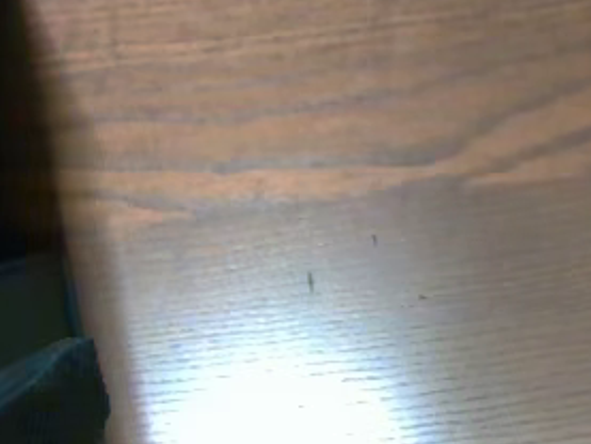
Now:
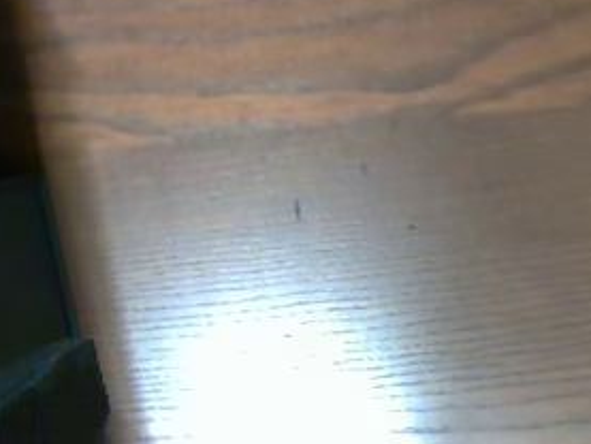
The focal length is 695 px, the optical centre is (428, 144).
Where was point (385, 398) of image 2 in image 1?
out of view
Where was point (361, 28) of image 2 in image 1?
[371, 106]
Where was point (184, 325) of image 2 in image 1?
[199, 397]
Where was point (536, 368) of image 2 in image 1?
[548, 437]
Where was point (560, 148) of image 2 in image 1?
[565, 217]
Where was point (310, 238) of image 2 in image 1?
[323, 309]
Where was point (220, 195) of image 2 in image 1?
[236, 268]
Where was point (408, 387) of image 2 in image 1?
out of view
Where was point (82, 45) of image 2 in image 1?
[104, 125]
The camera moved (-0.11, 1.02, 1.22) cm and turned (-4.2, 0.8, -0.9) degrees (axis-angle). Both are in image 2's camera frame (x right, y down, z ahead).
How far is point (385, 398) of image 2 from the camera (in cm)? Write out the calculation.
In image 1: out of view, so can't triangulate
Estimated depth ~ 35.4 cm
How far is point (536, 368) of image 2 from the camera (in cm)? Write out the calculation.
In image 1: (548, 437)
Lens distortion: small
Without the rotation = (548, 437) rotated by (4.2, -0.8, 0.9) degrees = (531, 380)
Parallax in y = 380 - 368 = 12 px
Pixels from centre = 380 - 144 = 236 px
Depth = (focal length * move down - pixels from centre * move ahead) / parallax = (695 * 1.02 - 236 * 1.22) / 12 = (708.9 - 287.92) / 12 = 420.98 / 12 = 35.1 cm
